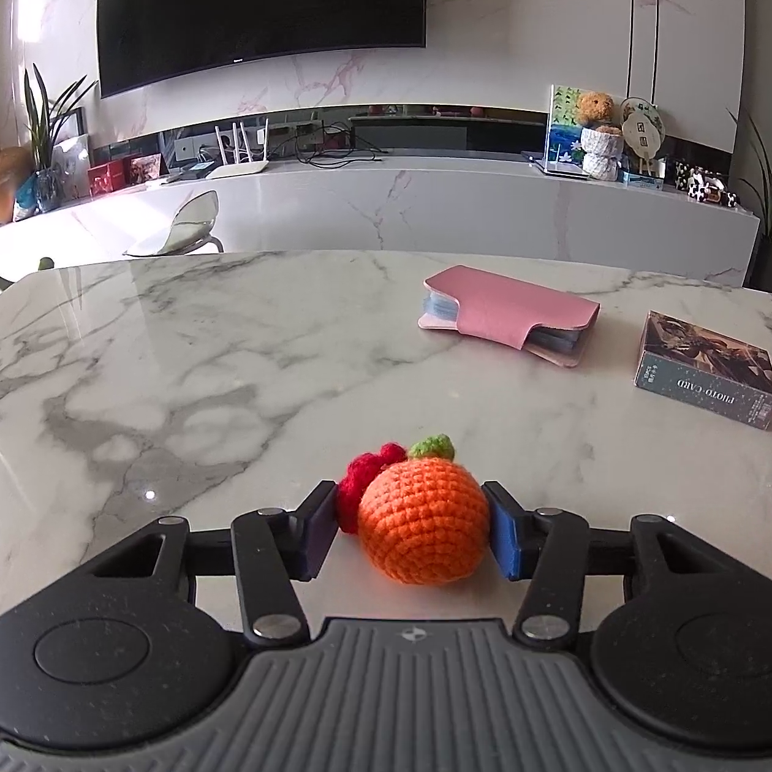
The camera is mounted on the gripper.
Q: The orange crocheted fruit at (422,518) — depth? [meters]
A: 0.115 meters
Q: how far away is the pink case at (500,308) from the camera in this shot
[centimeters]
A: 25.2 centimeters
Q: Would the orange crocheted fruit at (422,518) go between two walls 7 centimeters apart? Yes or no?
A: Yes
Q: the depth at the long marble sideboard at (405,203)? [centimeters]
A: 126.1 centimeters
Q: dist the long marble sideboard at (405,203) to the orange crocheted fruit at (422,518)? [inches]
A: 50.2 inches
